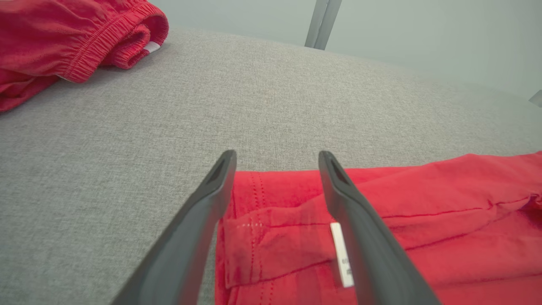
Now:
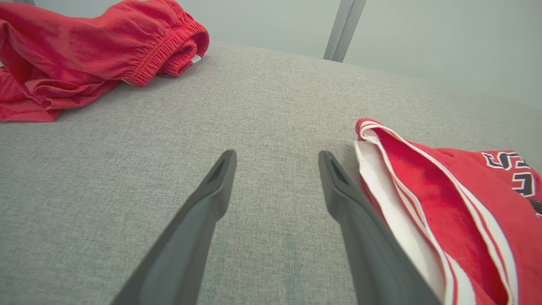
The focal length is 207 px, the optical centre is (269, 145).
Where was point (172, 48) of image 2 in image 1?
[118, 35]
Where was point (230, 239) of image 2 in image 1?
hidden
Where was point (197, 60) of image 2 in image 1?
[156, 48]
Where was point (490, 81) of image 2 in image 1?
[472, 68]
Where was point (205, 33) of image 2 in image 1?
[161, 16]
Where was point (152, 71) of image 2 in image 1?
[93, 64]
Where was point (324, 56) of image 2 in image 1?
[305, 43]
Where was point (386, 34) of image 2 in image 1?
[369, 19]
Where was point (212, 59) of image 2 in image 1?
[174, 48]
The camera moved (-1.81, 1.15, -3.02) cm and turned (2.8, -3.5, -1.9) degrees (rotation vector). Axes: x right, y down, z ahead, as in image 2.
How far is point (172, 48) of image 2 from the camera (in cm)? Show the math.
Same point in image 1: (118, 35)
Lens distortion: too large to triangulate
Depth: about 23.7 cm
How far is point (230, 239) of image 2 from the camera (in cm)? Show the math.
Same point in image 1: hidden, so can't triangulate
Depth: about 14.4 cm
